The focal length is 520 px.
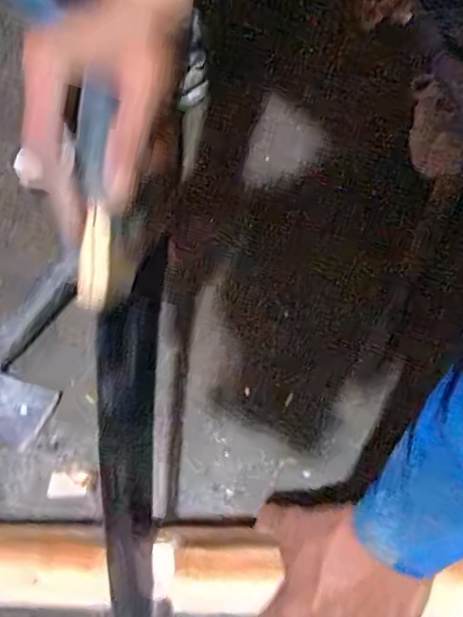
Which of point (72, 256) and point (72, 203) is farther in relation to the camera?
point (72, 256)

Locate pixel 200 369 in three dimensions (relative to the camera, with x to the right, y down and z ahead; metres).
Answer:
(-0.031, 0.062, 0.528)

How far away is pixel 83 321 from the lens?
0.540 metres

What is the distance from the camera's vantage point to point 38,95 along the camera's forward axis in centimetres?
26.7

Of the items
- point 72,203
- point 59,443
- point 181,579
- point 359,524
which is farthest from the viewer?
point 59,443

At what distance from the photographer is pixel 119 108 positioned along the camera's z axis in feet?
0.906

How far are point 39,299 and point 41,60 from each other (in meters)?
0.314

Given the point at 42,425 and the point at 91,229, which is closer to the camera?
the point at 91,229

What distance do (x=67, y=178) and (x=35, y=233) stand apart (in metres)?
0.325

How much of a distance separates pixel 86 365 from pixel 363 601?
0.333 metres

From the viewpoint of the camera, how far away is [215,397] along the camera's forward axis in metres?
0.521

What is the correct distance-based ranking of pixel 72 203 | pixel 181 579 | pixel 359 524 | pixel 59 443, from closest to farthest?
pixel 72 203 < pixel 359 524 < pixel 181 579 < pixel 59 443

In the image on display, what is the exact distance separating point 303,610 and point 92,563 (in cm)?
16.3

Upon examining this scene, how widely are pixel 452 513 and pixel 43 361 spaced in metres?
0.405

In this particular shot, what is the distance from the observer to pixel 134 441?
36.3 cm

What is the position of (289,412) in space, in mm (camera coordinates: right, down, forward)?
(56, 102, 509)

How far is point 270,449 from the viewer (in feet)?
1.640

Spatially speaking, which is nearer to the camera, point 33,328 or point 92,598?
point 92,598

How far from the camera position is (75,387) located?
525 millimetres

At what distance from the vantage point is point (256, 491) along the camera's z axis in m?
0.485

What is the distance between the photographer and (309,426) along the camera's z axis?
0.501 m

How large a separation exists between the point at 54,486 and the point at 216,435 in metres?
0.158

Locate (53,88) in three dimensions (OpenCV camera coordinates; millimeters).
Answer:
(-92, -113, 269)
